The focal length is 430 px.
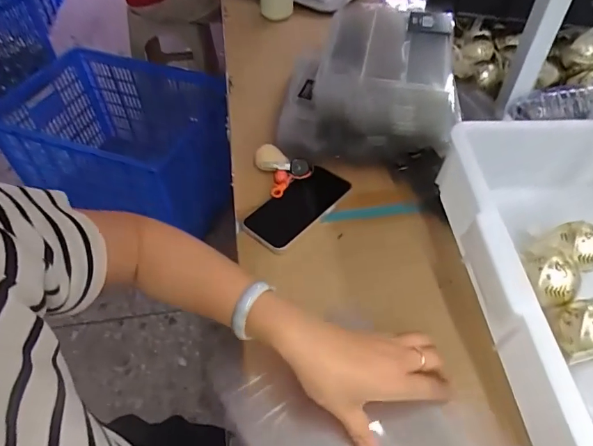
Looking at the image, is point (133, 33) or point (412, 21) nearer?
point (412, 21)

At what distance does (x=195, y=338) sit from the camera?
124.8 cm

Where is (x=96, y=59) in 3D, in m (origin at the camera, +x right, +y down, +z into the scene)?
(-0.705, -0.575, 1.526)

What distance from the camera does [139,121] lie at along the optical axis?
165.8 cm

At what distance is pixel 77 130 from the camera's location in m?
1.74

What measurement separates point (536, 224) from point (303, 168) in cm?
29.1

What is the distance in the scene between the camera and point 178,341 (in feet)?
4.10

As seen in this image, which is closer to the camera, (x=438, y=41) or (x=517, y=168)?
(x=517, y=168)

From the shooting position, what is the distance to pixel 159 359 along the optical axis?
4.050 feet

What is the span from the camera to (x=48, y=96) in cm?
168.1

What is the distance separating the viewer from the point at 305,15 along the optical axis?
922mm

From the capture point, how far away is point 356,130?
1.764 feet

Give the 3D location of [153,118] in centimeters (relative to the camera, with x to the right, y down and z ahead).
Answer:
(-53.3, -38.8, 161.6)

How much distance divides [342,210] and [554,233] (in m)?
0.24

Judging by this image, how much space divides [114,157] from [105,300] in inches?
17.67

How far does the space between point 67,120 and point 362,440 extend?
1.77 metres

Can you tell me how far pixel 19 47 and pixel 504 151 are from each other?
7.118ft

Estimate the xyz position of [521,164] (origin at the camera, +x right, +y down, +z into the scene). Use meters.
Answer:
(0.269, -0.070, 0.519)

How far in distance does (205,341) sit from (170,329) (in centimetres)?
11.6

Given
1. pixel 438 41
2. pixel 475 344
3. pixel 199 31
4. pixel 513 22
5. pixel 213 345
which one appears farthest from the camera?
pixel 199 31

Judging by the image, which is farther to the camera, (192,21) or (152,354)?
(192,21)

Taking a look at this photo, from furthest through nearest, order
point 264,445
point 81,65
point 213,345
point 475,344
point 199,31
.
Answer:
point 199,31 → point 81,65 → point 213,345 → point 475,344 → point 264,445

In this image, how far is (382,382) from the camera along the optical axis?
354 mm
